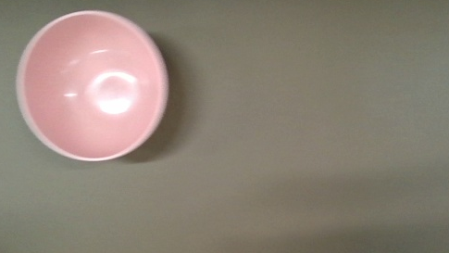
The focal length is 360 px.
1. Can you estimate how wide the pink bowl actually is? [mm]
143
